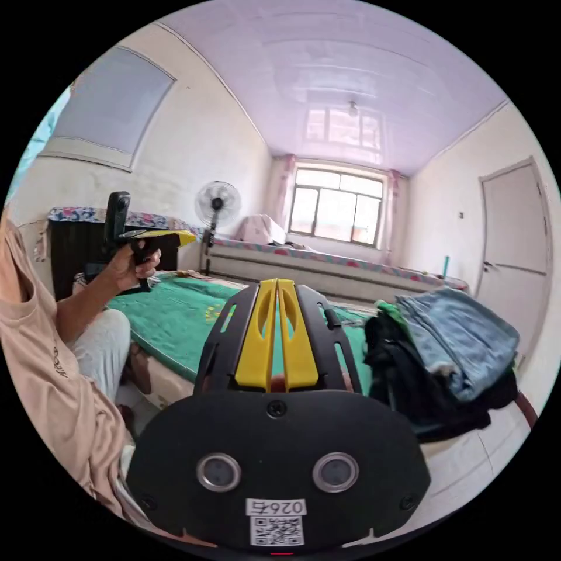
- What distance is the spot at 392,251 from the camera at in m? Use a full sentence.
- The camera is separated from the spot at 392,251 by 3.32 m.
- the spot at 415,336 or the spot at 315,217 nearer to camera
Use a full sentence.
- In the comparison between the spot at 415,336 and the spot at 315,217, the closer to the camera is the spot at 415,336.
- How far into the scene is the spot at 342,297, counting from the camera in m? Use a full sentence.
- From where the picture was taken, the spot at 342,297 is about 1.75 m away.
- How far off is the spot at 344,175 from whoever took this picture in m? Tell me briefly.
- The depth at the spot at 344,175 is 3.44 m.
